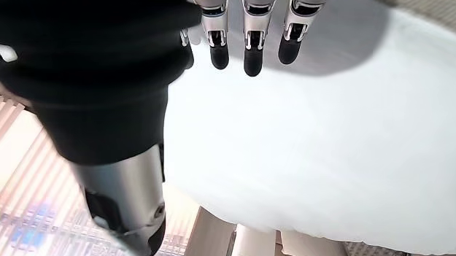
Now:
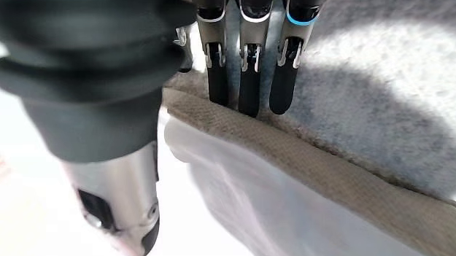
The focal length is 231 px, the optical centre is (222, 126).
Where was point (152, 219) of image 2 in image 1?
on the gripper
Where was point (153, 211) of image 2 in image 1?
on the gripper
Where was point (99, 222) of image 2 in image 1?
on the gripper
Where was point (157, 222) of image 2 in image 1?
on the gripper
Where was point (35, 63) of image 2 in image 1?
on the gripper
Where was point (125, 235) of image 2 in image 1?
on the gripper
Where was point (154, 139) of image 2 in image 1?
on the gripper
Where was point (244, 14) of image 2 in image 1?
on the gripper
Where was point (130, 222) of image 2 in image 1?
on the gripper
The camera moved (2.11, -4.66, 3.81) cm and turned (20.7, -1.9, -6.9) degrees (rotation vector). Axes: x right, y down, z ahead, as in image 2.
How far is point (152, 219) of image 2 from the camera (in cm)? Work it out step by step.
Same point in image 1: it moves with the camera, so can't triangulate
Depth ≈ 8.5 cm
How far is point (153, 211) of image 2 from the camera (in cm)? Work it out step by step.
Same point in image 1: it moves with the camera, so can't triangulate
Depth ≈ 8.4 cm
